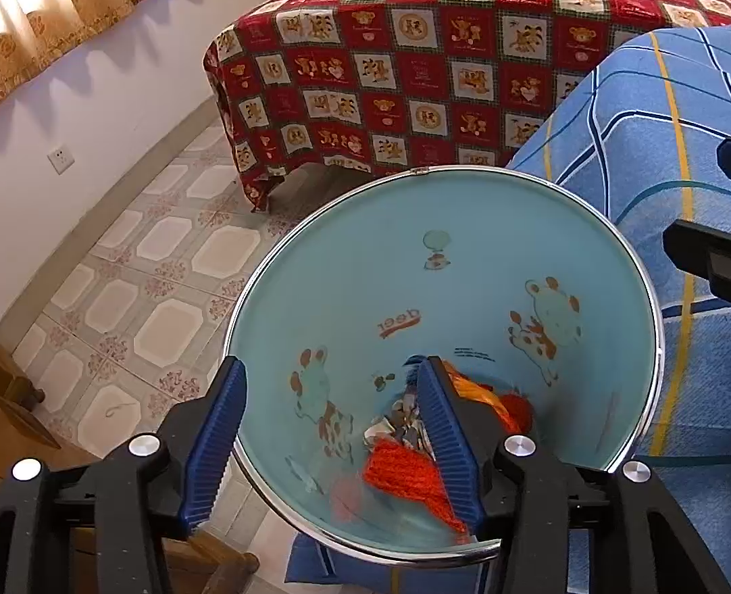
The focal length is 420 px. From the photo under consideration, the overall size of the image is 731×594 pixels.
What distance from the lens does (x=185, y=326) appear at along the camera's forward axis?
1038 mm

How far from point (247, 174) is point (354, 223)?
928mm

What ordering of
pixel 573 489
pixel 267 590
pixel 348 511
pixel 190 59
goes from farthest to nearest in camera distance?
pixel 190 59 > pixel 267 590 > pixel 348 511 > pixel 573 489

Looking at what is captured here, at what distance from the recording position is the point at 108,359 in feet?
3.329

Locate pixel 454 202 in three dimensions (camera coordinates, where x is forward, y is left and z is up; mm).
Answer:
(270, -60, 62)

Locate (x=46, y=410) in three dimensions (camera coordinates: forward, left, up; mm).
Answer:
(934, 926, -362)

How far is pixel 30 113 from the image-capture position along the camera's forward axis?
985mm

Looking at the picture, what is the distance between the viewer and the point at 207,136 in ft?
5.582

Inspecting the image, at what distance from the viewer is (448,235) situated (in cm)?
29.2

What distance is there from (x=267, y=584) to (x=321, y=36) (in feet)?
3.464

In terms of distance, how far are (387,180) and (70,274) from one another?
153.6 cm

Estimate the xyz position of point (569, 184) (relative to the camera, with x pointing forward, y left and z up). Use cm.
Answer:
(31.0, -17.3, 9.0)

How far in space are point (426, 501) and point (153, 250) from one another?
126.1 centimetres

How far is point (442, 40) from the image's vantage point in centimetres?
63.2

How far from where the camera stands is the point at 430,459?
0.331 meters

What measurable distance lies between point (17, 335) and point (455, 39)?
64.27 inches

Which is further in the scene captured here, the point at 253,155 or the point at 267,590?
the point at 253,155

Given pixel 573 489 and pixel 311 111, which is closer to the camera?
pixel 573 489

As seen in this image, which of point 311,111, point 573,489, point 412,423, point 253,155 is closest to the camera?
point 573,489

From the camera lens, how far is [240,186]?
1.374m

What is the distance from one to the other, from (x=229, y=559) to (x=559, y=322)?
61.4 centimetres

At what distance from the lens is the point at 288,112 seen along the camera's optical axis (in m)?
0.918

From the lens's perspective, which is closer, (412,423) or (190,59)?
(412,423)
